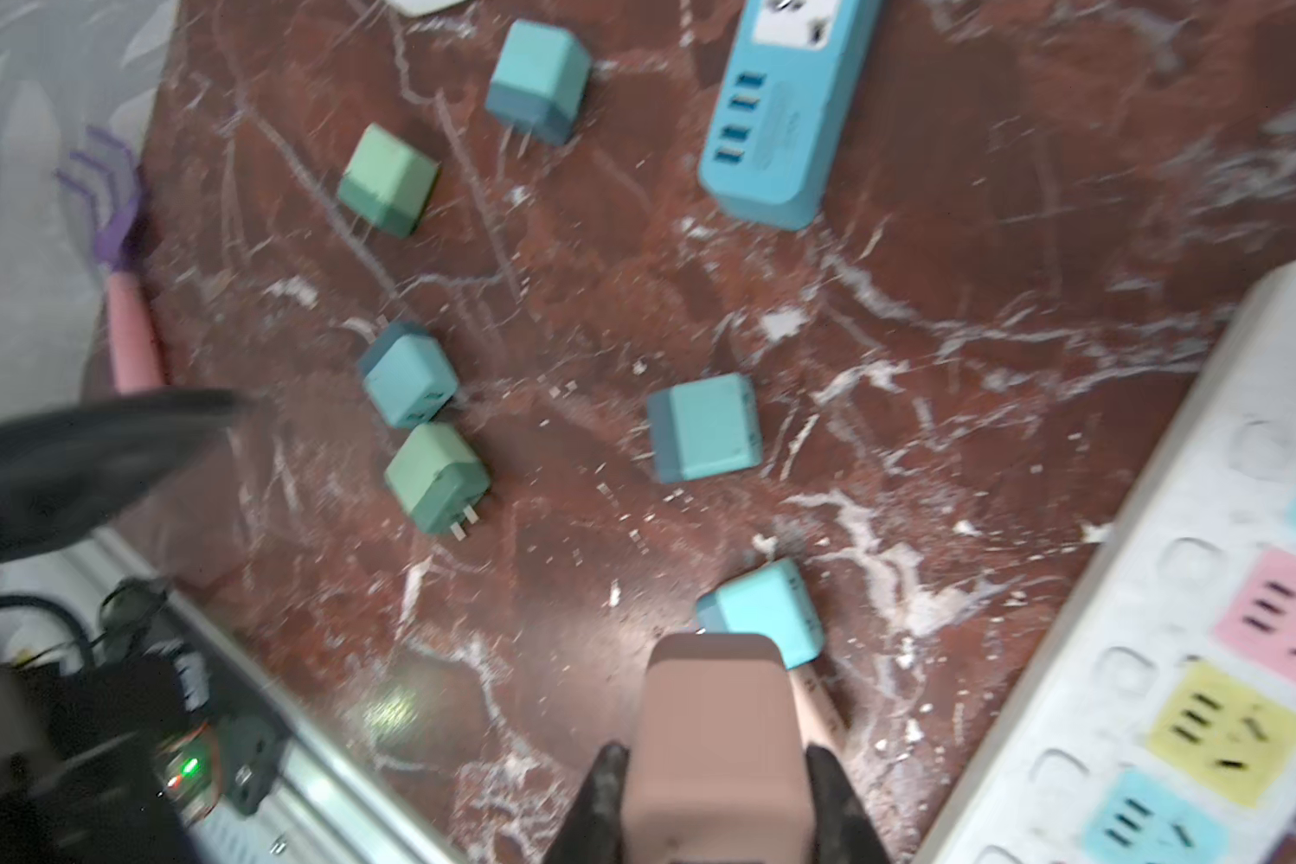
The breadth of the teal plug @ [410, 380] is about 4.7 cm.
